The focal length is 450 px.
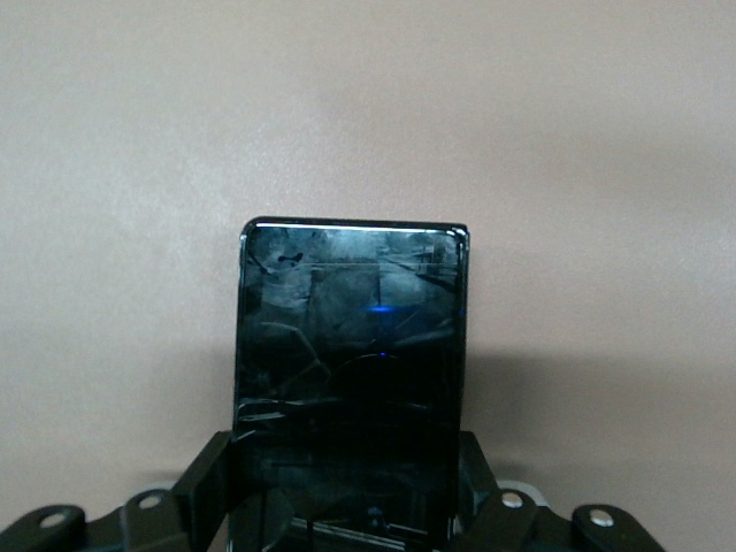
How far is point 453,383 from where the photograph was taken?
0.13 m

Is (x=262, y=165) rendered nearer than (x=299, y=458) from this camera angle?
No

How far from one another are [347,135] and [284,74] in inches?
1.21

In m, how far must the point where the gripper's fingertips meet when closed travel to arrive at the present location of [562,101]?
0.15

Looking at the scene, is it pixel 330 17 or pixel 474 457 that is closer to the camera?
pixel 474 457

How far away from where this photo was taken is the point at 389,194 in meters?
0.16

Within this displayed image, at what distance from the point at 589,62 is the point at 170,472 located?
0.21 metres

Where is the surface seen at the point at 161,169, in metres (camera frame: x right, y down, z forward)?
(-0.072, -0.038, 0.151)

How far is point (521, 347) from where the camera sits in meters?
0.16

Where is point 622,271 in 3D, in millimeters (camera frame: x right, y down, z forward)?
(93, -3, 164)

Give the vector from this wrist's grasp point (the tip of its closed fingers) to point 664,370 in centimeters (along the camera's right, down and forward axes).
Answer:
(11.9, -2.9, 0.0)

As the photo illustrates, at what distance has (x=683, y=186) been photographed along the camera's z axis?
16.8 cm

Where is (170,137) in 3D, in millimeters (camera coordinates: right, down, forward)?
(-69, -49, 152)

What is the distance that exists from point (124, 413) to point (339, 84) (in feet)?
0.44

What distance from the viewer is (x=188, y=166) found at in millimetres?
152

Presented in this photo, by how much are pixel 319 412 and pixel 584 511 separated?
7.3cm

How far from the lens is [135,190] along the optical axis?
150 millimetres

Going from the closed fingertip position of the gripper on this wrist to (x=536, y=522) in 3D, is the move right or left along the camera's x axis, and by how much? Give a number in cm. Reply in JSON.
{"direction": "right", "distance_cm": 4.9}

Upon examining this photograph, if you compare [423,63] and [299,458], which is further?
[423,63]

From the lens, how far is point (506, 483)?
144mm

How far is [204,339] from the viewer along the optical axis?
0.493 feet

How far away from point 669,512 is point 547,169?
134 millimetres

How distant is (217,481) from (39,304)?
83 millimetres

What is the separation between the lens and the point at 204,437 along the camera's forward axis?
14.9 cm
